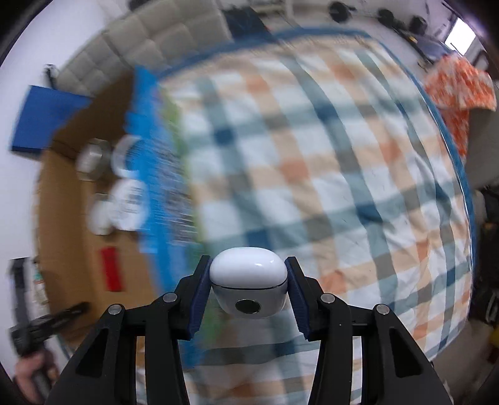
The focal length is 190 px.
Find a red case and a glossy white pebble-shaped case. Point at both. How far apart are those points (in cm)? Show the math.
Red case: pixel (111, 269), depth ≈ 24.4 cm
Glossy white pebble-shaped case: pixel (248, 271), depth ≈ 9.4 cm
Offset across the image ≈ 23.1 cm
Depth offset = 24.4 - 9.4 = 15.0 cm
Total distance = √(offset across the image² + depth offset²) = √(23.1² + 15.0²) = 27.5 cm
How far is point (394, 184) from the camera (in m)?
0.190
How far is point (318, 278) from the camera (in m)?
0.200
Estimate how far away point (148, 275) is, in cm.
23.5
